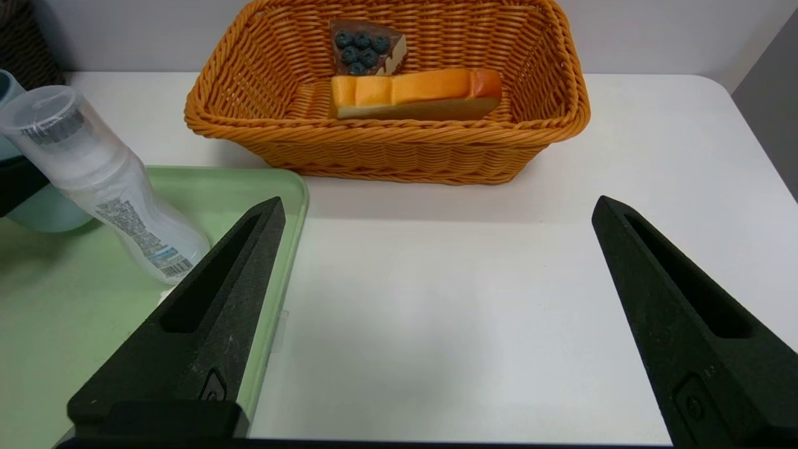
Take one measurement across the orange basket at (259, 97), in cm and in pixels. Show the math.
Physical span ~ 29.6 cm
Edge pixels: (190, 92), (586, 92)
Apparent span = 586 - 190 = 396 px
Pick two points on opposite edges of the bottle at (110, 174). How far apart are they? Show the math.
Physical span ~ 4.1 cm
Edge pixels: (79, 206), (133, 153)
Apparent span = sqrt((133 - 79)**2 + (206 - 153)**2) = 76 px
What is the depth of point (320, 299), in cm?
30.0
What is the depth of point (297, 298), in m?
0.301
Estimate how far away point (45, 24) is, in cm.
44.1
